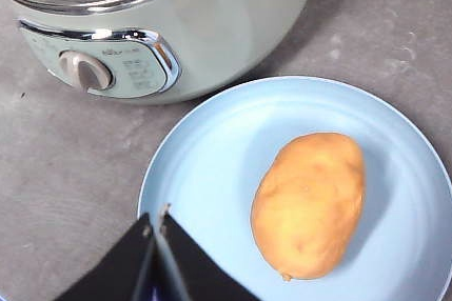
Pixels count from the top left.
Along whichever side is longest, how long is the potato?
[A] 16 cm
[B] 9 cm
[B]

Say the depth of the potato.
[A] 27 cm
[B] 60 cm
[A]

